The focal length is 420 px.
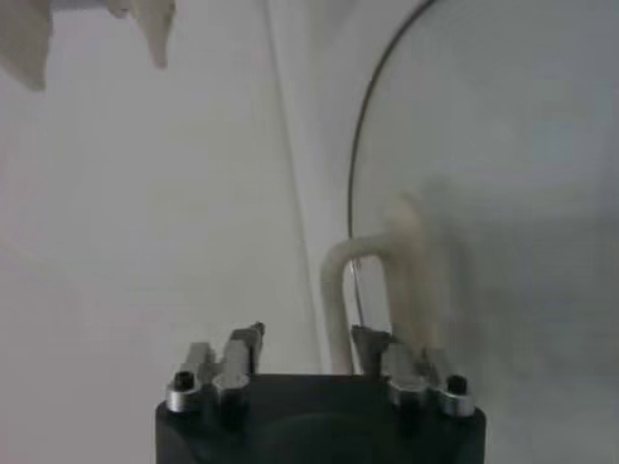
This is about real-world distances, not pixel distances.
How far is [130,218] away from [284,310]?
21.5 centimetres

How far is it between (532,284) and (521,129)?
6.1 cm

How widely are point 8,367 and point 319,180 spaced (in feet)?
1.34

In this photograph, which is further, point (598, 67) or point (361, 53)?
point (361, 53)

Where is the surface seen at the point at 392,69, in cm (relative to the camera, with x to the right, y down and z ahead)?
(4.7, -9.1, 23.6)

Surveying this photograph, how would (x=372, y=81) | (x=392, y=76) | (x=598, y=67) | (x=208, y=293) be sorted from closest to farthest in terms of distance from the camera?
1. (x=598, y=67)
2. (x=392, y=76)
3. (x=372, y=81)
4. (x=208, y=293)

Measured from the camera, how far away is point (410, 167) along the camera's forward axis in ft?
0.78

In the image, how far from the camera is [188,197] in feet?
1.61

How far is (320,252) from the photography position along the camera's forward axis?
0.46 m

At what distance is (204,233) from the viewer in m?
0.49

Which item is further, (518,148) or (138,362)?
(138,362)

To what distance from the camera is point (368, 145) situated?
284mm

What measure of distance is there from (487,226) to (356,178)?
14.0 centimetres

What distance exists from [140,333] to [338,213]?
0.29m

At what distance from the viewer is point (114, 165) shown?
471 mm

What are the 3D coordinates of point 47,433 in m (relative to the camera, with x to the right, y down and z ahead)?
(-0.305, 0.233, 0.464)

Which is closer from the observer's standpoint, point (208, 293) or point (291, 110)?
point (291, 110)

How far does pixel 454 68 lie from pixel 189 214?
372 mm

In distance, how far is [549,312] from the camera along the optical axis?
16.5 cm

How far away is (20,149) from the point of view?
1.470 feet

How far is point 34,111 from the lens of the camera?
1.476 ft

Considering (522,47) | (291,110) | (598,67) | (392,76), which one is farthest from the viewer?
(291,110)

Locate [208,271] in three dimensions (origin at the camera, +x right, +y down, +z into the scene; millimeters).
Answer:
(-122, 48, 498)
